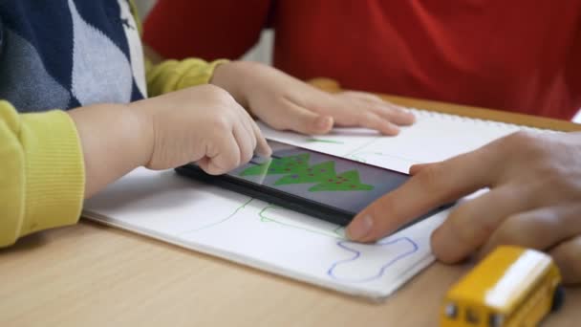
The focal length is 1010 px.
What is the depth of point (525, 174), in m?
0.496
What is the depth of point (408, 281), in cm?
48.4
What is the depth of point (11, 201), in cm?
50.7
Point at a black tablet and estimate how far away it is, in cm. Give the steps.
Location: (308, 183)
Opposite edges: (176, 169), (447, 206)
Size in the image = sqrt((447 - 176)^2 + (206 - 169)^2) = 274 px
Physical size ≈ 15.5 cm
Depth = focal length * physical size / size in the image = 1010 * 15.5 / 274 = 57.1 cm
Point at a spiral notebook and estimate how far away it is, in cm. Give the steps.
Location: (290, 228)
Opposite edges: (87, 216), (553, 132)
Size in the image = sqrt((553 - 87)^2 + (216 - 132)^2) = 474 px
Physical size ≈ 25.2 cm
Depth = focal length * physical size / size in the image = 1010 * 25.2 / 474 = 53.7 cm
